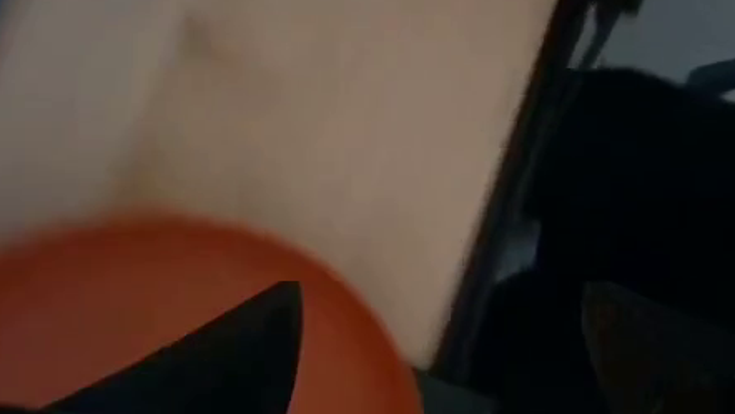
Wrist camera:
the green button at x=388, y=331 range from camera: Not found.
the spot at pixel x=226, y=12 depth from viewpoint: 21.2 cm.
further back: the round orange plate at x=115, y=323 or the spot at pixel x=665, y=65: The spot at pixel x=665, y=65.
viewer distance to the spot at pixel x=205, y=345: 7.5 cm.
